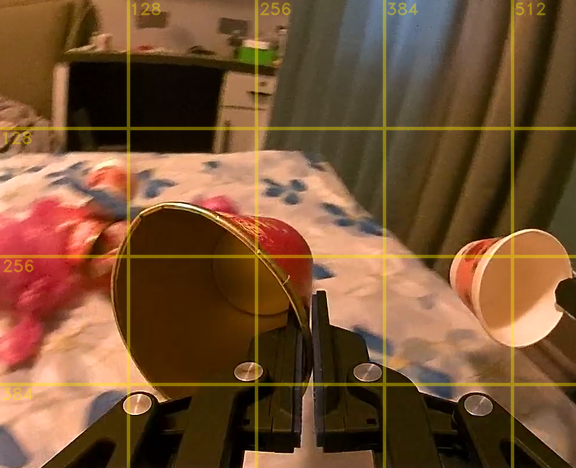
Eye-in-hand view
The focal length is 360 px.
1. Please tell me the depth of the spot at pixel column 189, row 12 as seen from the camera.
1623mm
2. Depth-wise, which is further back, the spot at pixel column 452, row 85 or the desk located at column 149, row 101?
The desk located at column 149, row 101
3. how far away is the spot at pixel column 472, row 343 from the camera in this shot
327mm
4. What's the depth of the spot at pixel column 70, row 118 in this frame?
1267mm
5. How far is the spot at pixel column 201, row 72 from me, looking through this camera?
1383mm
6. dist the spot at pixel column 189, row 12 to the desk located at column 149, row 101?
623mm
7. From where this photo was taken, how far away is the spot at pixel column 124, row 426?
62mm
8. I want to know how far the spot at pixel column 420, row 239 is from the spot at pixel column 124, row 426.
662mm
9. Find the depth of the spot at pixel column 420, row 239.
656mm
